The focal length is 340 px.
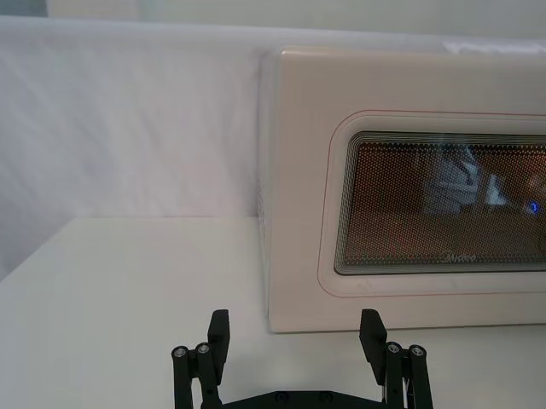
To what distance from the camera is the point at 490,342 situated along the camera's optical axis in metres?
0.318

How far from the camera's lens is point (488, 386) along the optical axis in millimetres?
274

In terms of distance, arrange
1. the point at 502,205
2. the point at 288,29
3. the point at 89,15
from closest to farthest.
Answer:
the point at 502,205
the point at 288,29
the point at 89,15

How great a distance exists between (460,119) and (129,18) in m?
0.546

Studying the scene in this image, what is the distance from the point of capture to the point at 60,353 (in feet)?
1.004

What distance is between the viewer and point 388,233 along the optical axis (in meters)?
0.276

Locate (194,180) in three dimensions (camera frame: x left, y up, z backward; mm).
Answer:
(132, 40, -549)

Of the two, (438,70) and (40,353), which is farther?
(40,353)

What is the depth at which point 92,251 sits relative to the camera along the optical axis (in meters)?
0.458

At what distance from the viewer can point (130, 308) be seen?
0.364m

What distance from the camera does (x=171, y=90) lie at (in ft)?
1.604

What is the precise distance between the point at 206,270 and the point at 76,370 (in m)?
0.177

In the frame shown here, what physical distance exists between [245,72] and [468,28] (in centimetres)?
44.4

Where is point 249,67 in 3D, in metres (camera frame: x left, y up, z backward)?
(0.039, 0.198, -0.487)

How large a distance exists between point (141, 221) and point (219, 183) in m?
0.140

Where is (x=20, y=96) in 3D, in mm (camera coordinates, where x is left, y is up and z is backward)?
(359, 152, -470)

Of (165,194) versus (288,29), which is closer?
(288,29)

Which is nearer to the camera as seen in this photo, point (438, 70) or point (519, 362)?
point (438, 70)

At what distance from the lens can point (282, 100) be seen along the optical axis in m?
0.219

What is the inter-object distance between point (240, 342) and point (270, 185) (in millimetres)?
170

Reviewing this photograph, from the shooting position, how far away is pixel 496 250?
29.4 cm

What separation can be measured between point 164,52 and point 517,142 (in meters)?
0.432

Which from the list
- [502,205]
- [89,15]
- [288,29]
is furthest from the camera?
[89,15]
